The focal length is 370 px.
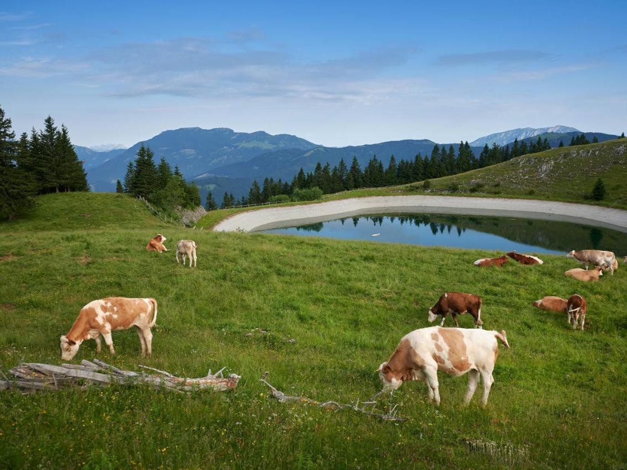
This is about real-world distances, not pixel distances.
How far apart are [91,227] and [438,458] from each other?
4223 cm

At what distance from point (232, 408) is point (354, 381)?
12.1ft

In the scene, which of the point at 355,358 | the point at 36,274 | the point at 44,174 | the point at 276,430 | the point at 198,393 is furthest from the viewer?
the point at 44,174

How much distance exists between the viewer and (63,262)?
18.8m

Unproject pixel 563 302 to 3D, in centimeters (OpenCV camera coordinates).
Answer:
(1065, 287, 1544)

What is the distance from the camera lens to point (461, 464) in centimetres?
525

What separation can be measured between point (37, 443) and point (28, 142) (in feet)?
209

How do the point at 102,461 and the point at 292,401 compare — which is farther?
the point at 292,401

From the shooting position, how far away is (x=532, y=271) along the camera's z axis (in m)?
20.5

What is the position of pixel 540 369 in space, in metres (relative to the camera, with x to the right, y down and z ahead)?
(6.88, 4.09, 10.99)

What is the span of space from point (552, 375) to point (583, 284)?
32.8ft

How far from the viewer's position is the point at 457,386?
30.9 ft

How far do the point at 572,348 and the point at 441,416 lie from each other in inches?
338

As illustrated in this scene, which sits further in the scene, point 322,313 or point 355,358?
point 322,313

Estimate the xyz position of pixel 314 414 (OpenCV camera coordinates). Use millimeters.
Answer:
(20, 3148, 6511)

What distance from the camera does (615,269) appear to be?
2068 cm

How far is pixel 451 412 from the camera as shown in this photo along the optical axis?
749cm

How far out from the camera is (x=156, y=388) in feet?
22.1

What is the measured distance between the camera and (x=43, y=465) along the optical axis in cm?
437

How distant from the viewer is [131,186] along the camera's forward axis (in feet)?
191

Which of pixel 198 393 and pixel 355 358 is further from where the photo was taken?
pixel 355 358

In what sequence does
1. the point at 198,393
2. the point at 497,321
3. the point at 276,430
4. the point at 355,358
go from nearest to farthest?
the point at 276,430, the point at 198,393, the point at 355,358, the point at 497,321

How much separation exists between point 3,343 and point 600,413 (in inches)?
579
